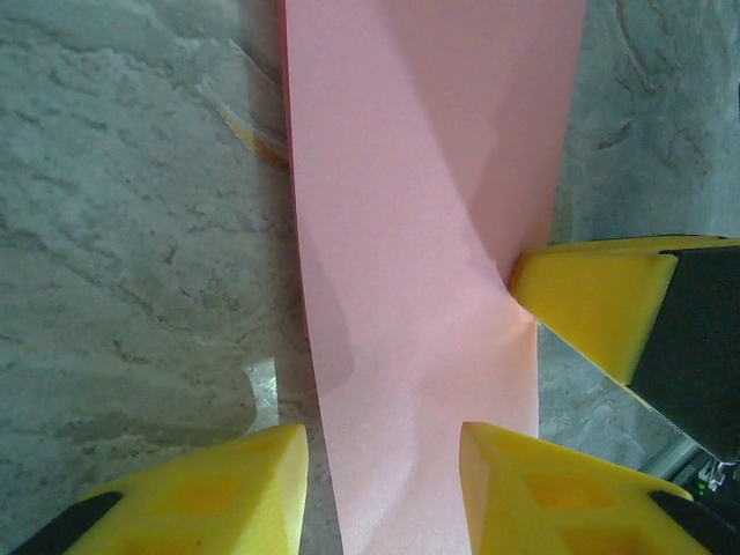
Fingers up or down in cam image for the pink paper located at (428,104):
up
the pink paper located at (428,104) offset from gripper (L/R) (centimeters; use signs: + is left):
-1.0
axial distance tip to the pink paper located at (428,104) (centimeters):
4.3
